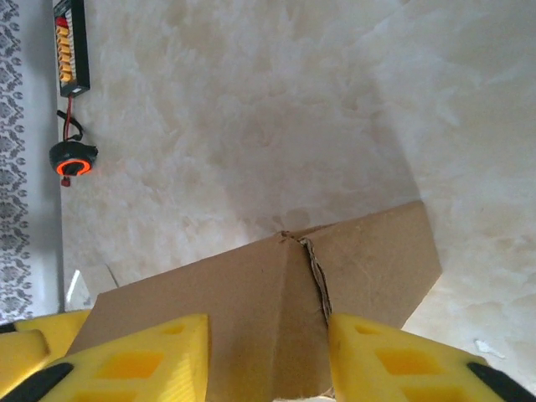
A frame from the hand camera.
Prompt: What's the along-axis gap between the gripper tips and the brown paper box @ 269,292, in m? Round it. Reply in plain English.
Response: Moving straight along its axis, the tool tip reaches the level of the brown paper box @ 269,292 after 0.01 metres.

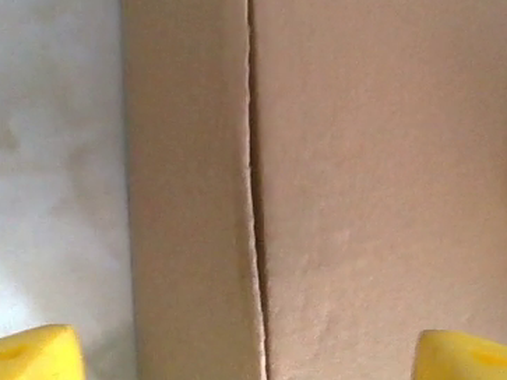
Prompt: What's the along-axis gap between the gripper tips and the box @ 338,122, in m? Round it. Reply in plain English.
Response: Moving straight along its axis, the tool tip reaches the level of the box @ 338,122 after 0.05 metres.

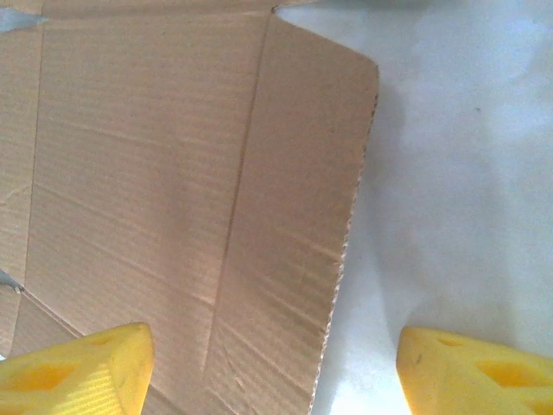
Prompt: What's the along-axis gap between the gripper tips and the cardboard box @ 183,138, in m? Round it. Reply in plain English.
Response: Moving straight along its axis, the tool tip reaches the level of the cardboard box @ 183,138 after 0.06 metres.

